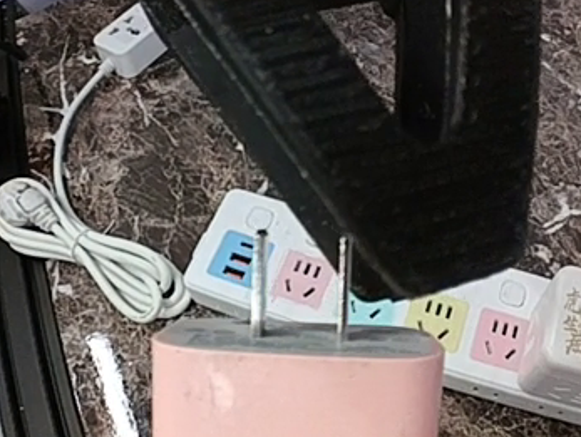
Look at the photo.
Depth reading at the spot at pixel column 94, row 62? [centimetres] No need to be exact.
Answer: 52
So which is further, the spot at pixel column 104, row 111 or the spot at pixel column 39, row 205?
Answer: spot at pixel column 104, row 111
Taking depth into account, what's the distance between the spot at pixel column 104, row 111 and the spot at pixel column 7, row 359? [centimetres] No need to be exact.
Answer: 23
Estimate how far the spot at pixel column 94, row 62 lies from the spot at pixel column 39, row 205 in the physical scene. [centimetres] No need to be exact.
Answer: 20
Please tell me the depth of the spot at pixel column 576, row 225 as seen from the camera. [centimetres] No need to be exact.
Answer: 38
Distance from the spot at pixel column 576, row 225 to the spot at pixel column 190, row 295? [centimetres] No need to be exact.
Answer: 28
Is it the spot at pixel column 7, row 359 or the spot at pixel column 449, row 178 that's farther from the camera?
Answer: spot at pixel column 7, row 359
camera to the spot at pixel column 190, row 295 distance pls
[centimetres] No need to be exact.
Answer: 37
